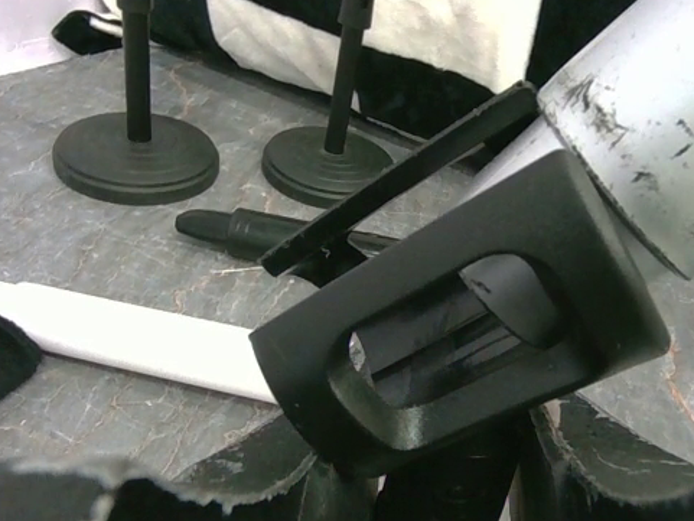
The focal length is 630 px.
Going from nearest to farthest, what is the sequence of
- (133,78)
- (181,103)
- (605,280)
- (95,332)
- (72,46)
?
(605,280)
(95,332)
(133,78)
(181,103)
(72,46)

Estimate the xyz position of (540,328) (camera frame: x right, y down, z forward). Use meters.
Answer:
(0.023, 0.008, 0.072)

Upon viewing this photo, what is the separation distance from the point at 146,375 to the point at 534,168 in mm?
315

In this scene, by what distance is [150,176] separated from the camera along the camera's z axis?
46.5 centimetres

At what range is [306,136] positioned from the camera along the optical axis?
547mm

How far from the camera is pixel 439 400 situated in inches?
3.14

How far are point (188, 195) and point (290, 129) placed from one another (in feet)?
0.402

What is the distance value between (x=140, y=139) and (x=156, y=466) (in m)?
0.267

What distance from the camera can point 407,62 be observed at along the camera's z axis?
530mm

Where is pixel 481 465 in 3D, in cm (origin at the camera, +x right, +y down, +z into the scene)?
(2.1, 3.2, 9.5)

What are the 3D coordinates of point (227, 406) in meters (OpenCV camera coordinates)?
(-0.060, 0.076, 0.336)

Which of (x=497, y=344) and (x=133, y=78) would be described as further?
(x=133, y=78)

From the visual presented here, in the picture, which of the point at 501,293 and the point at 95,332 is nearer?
the point at 501,293

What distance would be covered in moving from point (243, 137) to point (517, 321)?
20.25 inches

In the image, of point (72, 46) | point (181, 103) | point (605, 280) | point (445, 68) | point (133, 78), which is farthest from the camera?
point (72, 46)

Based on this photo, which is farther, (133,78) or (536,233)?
(133,78)

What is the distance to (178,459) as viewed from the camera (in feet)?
1.012

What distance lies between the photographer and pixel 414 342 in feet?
0.270

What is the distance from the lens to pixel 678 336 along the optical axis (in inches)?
17.27

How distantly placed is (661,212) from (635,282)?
1.1cm

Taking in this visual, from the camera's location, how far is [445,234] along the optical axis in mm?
69

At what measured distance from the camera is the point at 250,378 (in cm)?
32.2

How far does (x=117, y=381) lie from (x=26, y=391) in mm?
39
